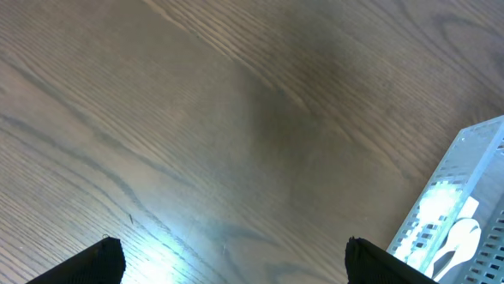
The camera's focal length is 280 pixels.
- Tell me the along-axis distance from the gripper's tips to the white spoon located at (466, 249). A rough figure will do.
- 21 cm
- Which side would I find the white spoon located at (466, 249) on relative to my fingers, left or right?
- Right
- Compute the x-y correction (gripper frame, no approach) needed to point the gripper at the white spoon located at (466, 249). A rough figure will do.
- Right by 32 cm, then down by 21 cm
